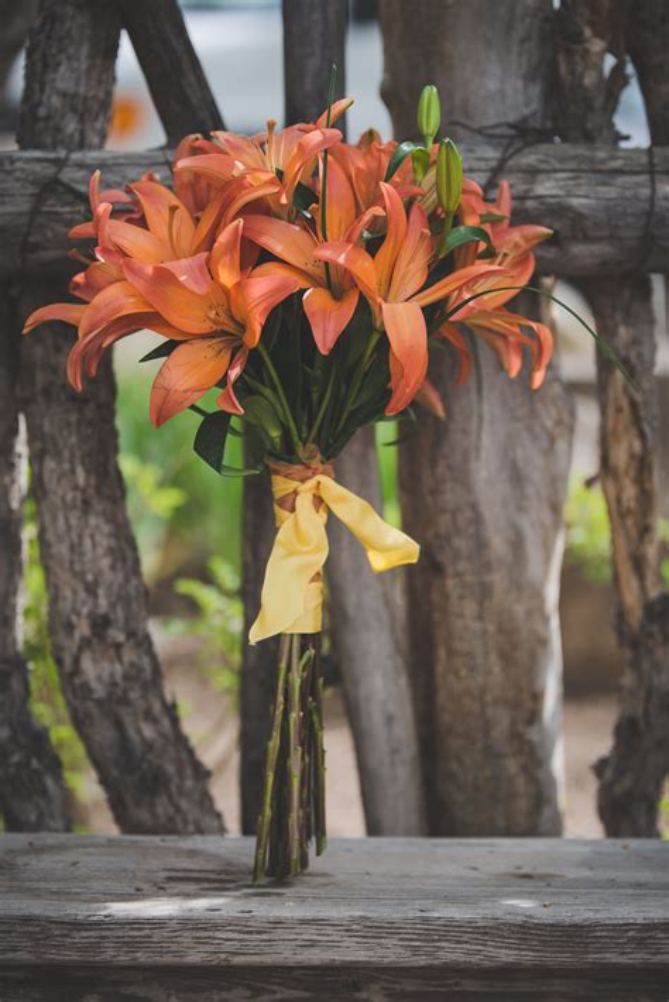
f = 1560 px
The photo places the orange lily flower seen at 182,316 at a depth of 84.6 centimeters.
The spot at pixel 208,336 lies at roughly 86.5 centimeters from the camera.
The camera is separated from the bundled stem seen at 292,764 by 90.9 centimeters.
The ribbon bow seen at 312,548 and the bundled stem seen at 292,764 are 12.6 centimeters apart.
As for the spot at pixel 625,220 and the spot at pixel 136,311, the farther away is the spot at pixel 625,220.
